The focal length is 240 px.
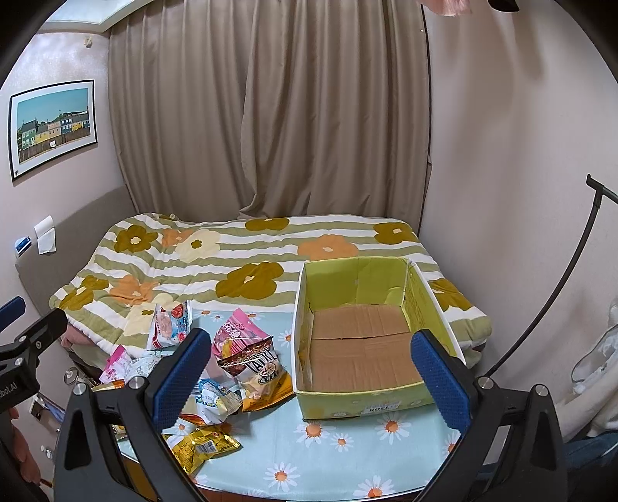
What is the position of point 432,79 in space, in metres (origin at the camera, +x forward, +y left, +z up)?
(0.963, -0.730, 1.103)

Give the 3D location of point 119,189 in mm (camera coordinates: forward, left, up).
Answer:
(1256, 1408, 544)

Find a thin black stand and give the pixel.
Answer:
[558,291]

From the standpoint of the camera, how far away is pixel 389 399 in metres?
0.281

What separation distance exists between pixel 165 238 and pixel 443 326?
1489 millimetres

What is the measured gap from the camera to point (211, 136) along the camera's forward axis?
128.2 centimetres

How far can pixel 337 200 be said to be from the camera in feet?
5.060

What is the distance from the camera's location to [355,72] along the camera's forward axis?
3.351ft

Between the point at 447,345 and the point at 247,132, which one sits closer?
the point at 447,345

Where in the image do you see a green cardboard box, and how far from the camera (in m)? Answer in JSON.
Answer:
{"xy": [363, 336], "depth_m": 0.475}

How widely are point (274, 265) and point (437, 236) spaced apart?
37.60 inches

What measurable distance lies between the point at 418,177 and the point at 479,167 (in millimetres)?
566

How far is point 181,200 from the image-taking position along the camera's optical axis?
1.576m

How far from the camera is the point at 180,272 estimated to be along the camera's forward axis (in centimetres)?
103.5

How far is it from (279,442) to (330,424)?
3.56 inches

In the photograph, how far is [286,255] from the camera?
3.689 feet

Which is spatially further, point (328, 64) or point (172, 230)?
point (172, 230)

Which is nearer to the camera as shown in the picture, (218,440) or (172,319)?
(218,440)

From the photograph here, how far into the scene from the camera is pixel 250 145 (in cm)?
122.1
